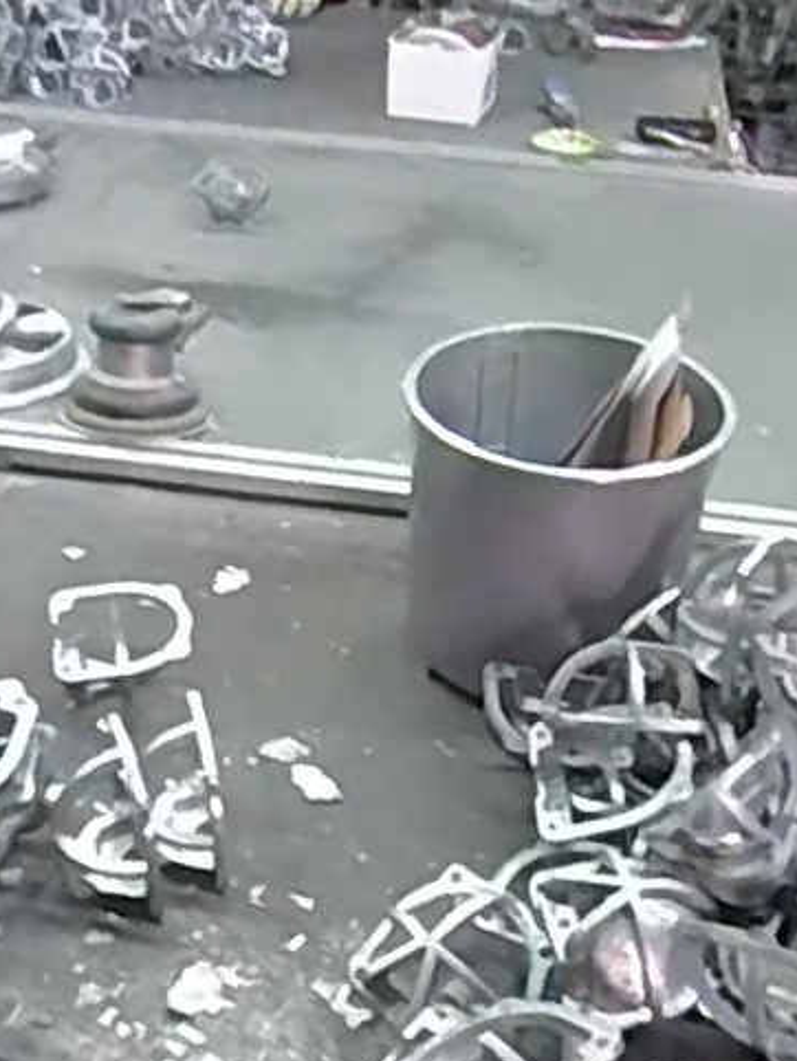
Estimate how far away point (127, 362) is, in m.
0.996
